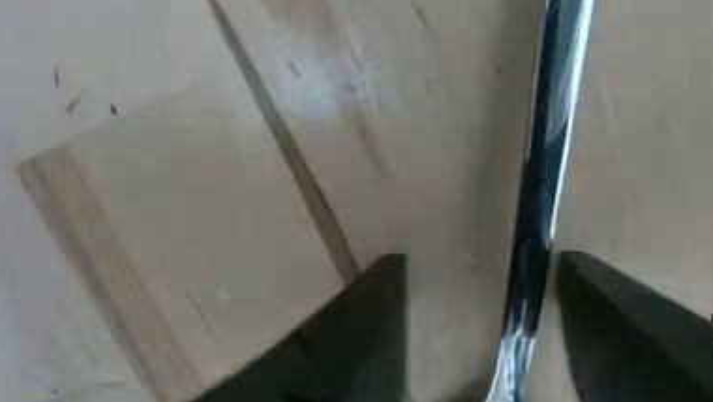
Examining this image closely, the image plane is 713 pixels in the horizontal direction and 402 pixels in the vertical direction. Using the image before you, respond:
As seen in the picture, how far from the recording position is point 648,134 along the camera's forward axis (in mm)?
85

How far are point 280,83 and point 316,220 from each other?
0.81 inches

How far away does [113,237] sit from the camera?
96 millimetres

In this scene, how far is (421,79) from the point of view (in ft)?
0.28

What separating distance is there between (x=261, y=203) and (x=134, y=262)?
2.2 cm

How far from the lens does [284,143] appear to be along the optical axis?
89 millimetres

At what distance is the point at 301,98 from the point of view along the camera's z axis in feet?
0.29

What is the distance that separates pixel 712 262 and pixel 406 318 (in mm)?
49

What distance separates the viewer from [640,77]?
0.271 ft

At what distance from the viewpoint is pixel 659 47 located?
81 millimetres

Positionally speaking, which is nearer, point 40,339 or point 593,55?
point 593,55

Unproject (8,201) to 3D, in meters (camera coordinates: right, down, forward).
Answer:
(-0.050, 0.000, 0.096)

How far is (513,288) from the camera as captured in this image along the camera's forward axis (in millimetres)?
92

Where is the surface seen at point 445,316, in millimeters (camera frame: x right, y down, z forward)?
(14, 18, 95)

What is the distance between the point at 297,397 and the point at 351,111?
4.1 centimetres

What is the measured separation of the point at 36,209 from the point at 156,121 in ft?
0.07

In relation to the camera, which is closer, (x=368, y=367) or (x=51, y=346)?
(x=368, y=367)

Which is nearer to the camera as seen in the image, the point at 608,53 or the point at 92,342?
the point at 608,53

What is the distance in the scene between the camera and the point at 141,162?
0.303 ft

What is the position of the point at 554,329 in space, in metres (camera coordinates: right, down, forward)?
(0.031, 0.020, 0.094)

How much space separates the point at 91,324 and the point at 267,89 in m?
0.05
